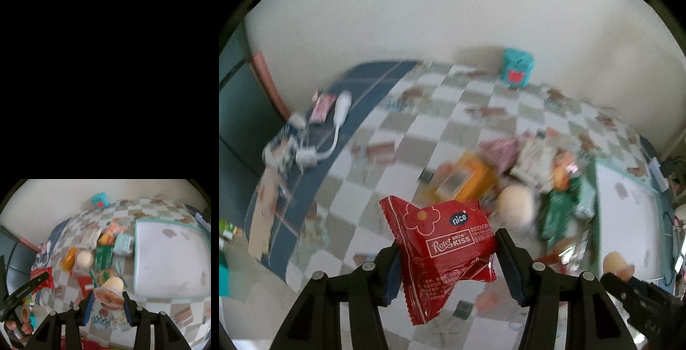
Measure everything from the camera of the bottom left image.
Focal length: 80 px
Input: checking depth order, the jelly cup seen at column 112, row 291 or the white tray seen at column 171, row 260 nearer the camera?
Output: the jelly cup
Input: Looking at this photo, what's the depth of point column 90, row 257? Roughly is fine.
Output: 23cm
Input: Tell which is farther away: point column 124, row 226 or point column 59, row 230.
Output: point column 59, row 230
Input: Where along the depth axis is point column 151, row 237, counting from the camera? Roughly is fine.
Output: 20cm
